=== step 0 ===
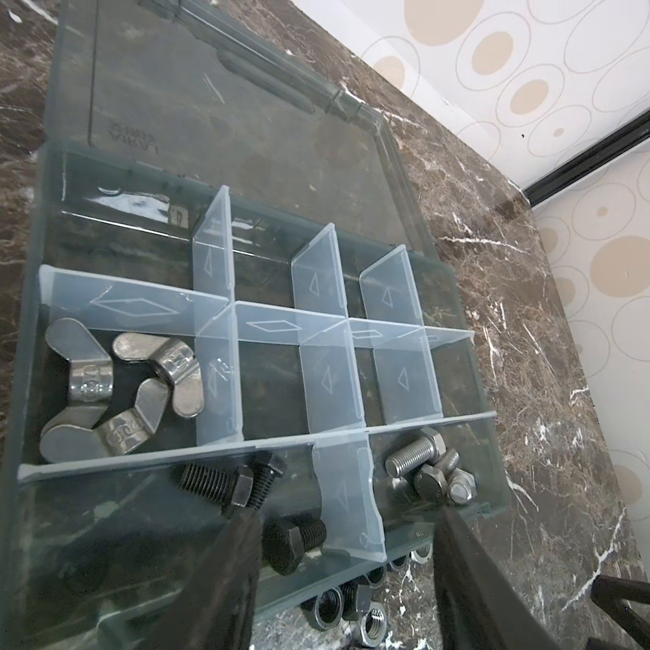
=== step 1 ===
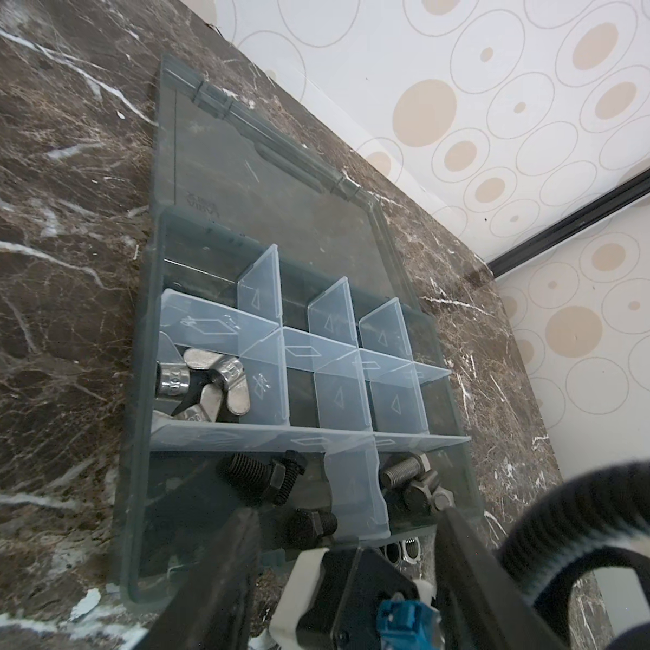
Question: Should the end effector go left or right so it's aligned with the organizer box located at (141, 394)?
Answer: left

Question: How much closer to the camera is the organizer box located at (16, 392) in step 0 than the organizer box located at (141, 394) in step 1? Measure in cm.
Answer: 5.0 cm

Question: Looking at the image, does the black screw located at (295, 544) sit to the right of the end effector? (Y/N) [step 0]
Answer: N

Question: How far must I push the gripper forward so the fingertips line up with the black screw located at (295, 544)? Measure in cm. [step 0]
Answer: 6.1 cm

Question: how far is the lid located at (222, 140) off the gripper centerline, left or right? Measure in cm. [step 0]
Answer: left 9.1 cm

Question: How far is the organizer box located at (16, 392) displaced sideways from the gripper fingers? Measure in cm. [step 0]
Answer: left 11.2 cm

